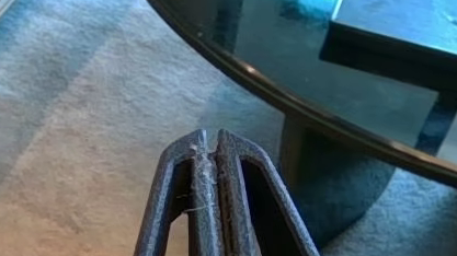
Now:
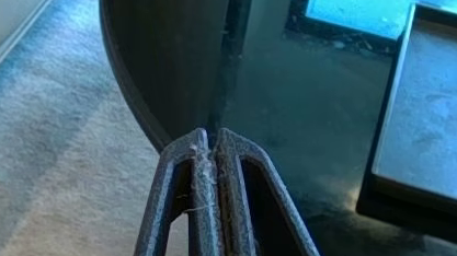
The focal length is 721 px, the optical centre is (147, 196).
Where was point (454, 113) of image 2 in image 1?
out of view
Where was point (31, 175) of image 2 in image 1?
[45, 97]
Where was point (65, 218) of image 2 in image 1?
[76, 131]
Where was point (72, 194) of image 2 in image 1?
[82, 112]
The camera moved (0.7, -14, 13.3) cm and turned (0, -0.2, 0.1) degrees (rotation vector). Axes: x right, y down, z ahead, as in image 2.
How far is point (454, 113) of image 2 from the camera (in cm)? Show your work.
Same point in image 1: out of view, so can't triangulate
Estimated depth ≈ 56.9 cm
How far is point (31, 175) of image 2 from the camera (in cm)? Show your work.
Same point in image 1: (45, 97)
Lens distortion: small
With the camera's turn undone = (45, 97) rotated by (0, 0.2, -0.1) degrees = (47, 97)
Disparity in y = 97 - 175 = -78 px
Pixels from centre = 97 - 196 = -99 px
Depth = (focal length × move down - pixels from centre × move ahead) / disparity = (721 × (-14) - (-99) × 13.3) / (-78) = (-10094 - (-1316.7)) / (-78) = -8777.3 / (-78) = 112.5 cm
